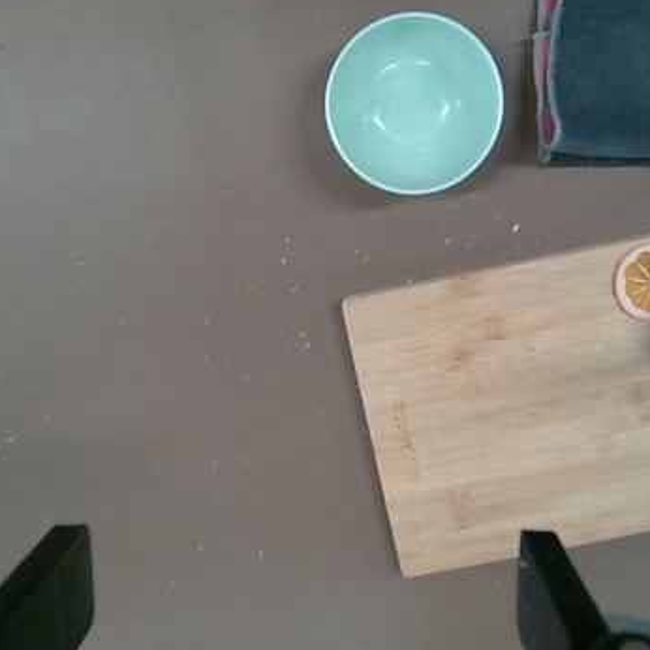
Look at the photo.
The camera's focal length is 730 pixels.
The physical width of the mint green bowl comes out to 119 mm.
